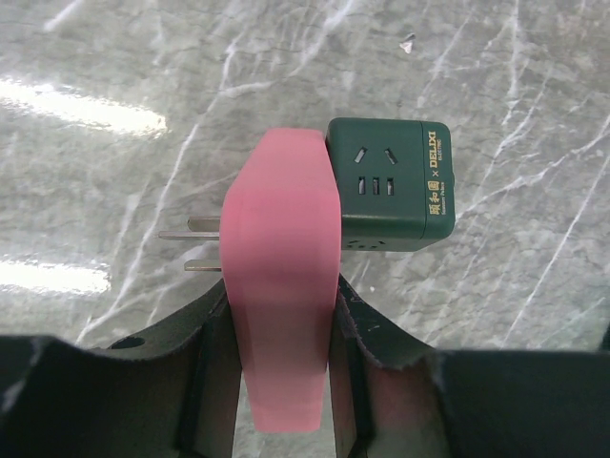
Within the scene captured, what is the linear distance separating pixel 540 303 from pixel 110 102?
0.349 meters

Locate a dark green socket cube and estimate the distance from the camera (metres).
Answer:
[391, 182], 0.165 metres

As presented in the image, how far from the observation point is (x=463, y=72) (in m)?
0.251

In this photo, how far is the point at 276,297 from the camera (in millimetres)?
108

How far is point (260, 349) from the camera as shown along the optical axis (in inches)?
4.88

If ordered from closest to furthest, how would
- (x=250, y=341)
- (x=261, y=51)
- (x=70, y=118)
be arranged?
(x=250, y=341)
(x=70, y=118)
(x=261, y=51)

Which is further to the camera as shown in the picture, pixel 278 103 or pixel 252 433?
pixel 252 433

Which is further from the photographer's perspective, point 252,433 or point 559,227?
point 559,227

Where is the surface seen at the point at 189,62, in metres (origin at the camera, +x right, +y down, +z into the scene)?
(-0.060, -0.089, 0.195)

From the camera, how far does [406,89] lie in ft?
0.784

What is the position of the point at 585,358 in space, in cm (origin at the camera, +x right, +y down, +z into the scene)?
(2.6, 1.2, 3.4)

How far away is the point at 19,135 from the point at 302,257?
0.537 ft

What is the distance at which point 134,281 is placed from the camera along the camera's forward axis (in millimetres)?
204

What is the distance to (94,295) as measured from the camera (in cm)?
19.8

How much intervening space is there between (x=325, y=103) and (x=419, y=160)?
0.267ft

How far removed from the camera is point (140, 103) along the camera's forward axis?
0.625 ft

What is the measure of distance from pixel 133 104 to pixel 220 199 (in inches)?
2.58

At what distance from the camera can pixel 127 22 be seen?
0.599 feet

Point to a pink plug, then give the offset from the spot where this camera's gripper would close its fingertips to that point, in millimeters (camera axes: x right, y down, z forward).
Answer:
(282,271), offset (0, -7, -47)
